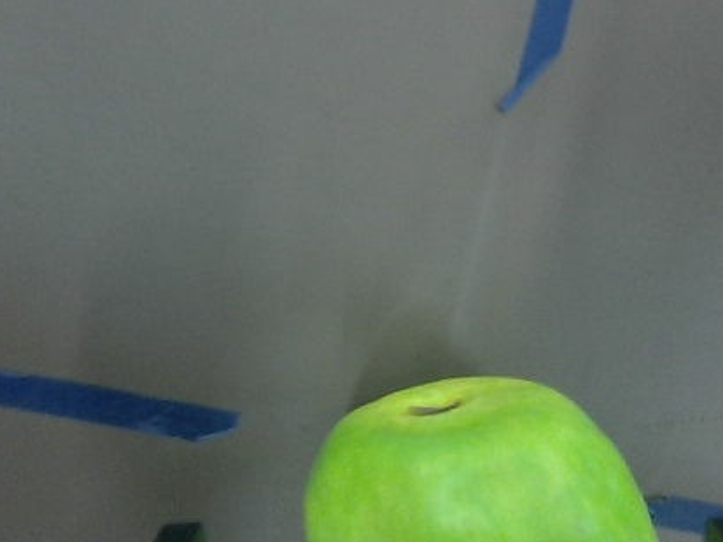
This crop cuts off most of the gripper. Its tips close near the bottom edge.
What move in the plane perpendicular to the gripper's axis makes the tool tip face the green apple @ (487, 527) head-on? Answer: 0.3 inches to the right, 0.1 inches up
